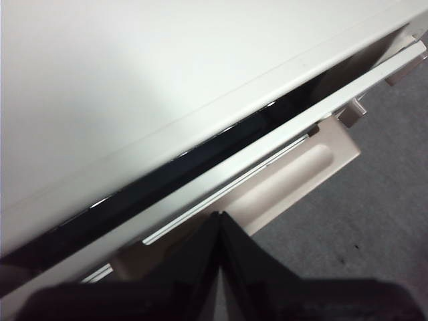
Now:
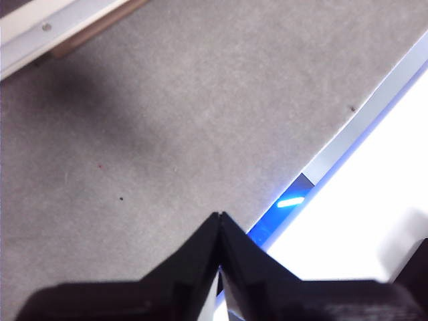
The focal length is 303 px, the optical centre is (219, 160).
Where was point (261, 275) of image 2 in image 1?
on the gripper
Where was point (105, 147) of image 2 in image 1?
out of view
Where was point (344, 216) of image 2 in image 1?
out of view
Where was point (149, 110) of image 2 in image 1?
out of view
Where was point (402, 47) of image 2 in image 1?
out of view
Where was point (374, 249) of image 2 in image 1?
out of view
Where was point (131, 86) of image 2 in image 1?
out of view
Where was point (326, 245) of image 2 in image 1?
out of view
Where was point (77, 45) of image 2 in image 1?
out of view
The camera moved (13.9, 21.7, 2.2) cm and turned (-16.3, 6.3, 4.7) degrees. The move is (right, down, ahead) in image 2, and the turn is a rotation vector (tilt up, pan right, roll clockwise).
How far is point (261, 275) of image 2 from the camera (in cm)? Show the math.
In image 1: it moves with the camera, so can't triangulate
Estimated depth ≈ 8.0 cm
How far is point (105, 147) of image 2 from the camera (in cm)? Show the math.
In image 1: out of view, so can't triangulate
Estimated depth ≈ 29.0 cm
